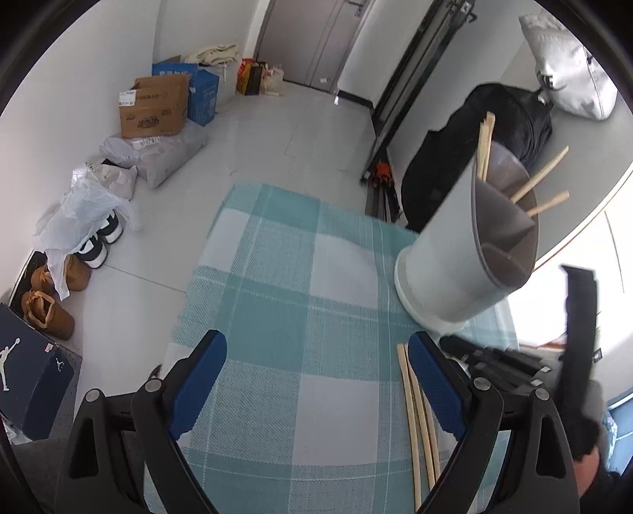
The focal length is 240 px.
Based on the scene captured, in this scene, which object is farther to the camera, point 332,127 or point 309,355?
point 332,127

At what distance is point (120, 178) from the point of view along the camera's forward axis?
0.606 meters

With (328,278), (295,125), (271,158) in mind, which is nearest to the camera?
(328,278)

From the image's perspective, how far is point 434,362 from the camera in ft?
0.268

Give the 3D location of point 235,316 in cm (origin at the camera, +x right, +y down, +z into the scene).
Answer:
(-6.3, 3.6, 18.1)

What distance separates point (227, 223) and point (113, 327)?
528 mm

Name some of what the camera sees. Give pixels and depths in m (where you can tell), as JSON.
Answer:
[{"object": "holder", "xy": [467, 252], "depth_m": 0.159}, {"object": "loose chopsticks", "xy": [419, 406], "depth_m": 0.183}, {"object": "black backpack", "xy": [475, 130]}, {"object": "teal checked cloth", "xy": [300, 276], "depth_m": 0.221}]

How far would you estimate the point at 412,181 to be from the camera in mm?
568

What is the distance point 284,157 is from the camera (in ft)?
3.343

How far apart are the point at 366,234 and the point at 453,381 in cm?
22.8

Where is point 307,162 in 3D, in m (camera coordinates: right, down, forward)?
(-0.040, -0.495, 1.049)

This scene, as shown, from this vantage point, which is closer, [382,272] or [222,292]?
[222,292]

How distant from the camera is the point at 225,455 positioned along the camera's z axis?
0.401ft

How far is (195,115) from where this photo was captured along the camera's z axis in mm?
849

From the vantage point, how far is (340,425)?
0.160 metres

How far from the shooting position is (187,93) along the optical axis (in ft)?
2.212

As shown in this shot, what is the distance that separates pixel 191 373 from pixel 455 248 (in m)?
0.189

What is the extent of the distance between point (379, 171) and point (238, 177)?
24.95 inches
